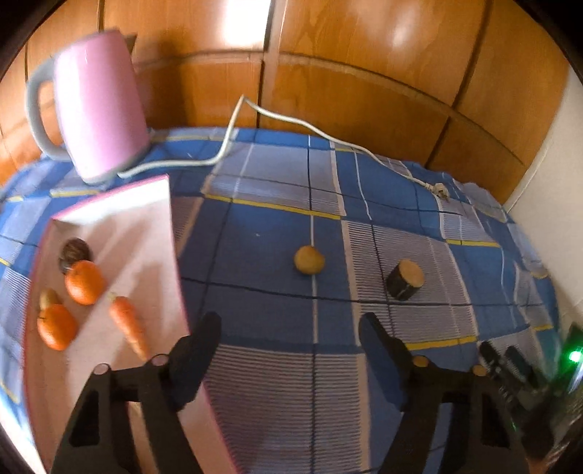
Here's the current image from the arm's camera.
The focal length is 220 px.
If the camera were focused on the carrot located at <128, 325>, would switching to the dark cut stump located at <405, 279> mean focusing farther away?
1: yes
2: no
1: yes
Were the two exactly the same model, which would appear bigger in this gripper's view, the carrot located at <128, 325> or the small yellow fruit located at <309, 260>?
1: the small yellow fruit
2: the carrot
2: the carrot
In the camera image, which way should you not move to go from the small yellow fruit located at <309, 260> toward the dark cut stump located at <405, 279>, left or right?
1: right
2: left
2: left
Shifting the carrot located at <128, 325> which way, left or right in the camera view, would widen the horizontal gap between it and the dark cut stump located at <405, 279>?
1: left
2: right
1: left
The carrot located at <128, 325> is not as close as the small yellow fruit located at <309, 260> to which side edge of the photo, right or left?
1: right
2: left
1: right
